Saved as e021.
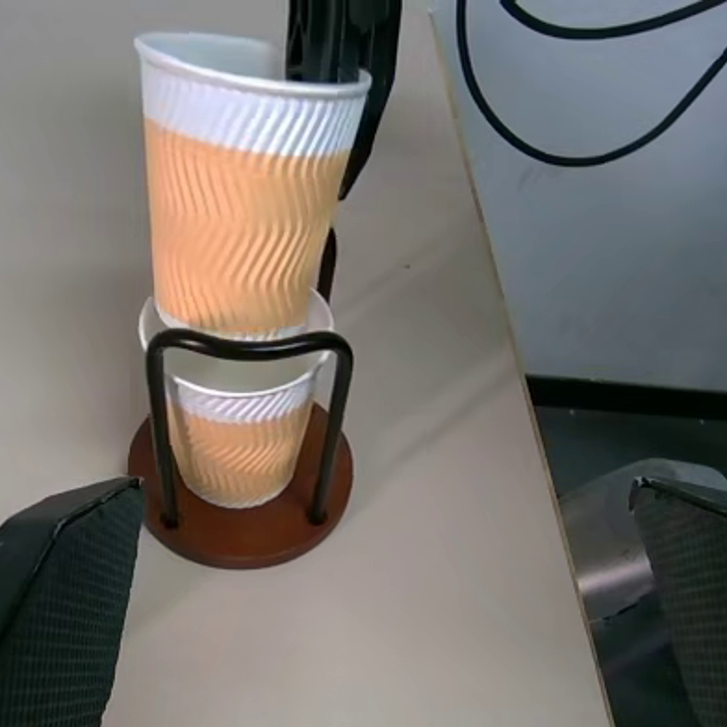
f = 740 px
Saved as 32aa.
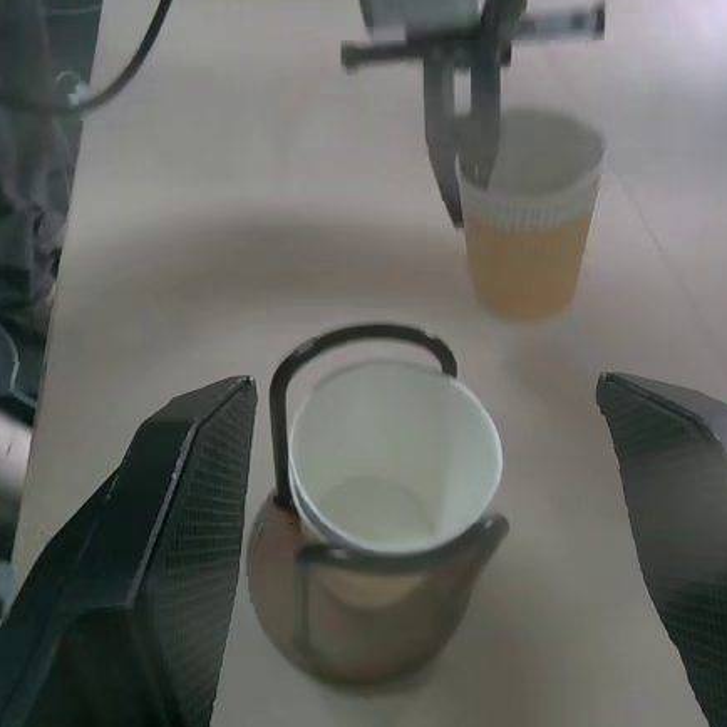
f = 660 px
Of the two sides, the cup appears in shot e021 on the left.
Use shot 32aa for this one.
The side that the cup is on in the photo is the right.
